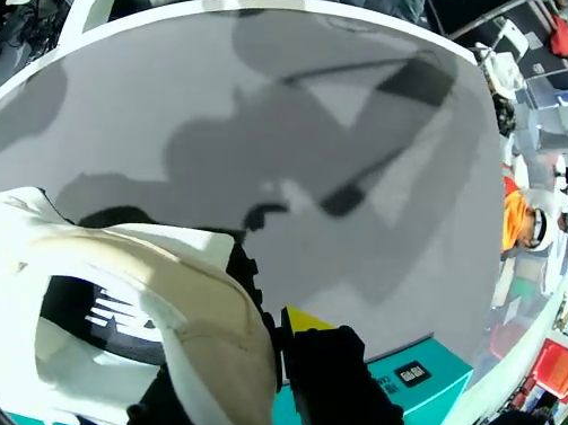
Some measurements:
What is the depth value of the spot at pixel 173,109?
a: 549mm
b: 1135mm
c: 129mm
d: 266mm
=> d
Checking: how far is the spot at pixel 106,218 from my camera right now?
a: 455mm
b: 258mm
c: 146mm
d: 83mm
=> b
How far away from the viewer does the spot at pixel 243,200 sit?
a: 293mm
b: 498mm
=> a
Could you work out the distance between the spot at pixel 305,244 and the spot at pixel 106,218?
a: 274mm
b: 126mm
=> a
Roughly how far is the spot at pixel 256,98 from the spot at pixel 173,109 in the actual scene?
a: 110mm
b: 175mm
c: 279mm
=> a
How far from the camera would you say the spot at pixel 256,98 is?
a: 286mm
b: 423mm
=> a
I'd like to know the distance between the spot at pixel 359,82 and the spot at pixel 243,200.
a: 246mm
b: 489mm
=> a
